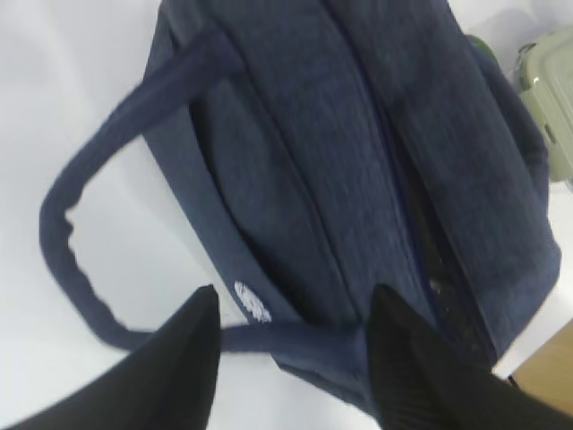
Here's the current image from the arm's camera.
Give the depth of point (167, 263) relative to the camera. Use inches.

12.6 inches

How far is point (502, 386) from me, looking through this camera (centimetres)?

7.3 centimetres

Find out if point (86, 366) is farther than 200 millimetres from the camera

yes

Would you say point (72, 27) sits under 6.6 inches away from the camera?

no

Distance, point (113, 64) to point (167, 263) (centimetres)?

15.0 centimetres

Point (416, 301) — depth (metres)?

0.160 metres

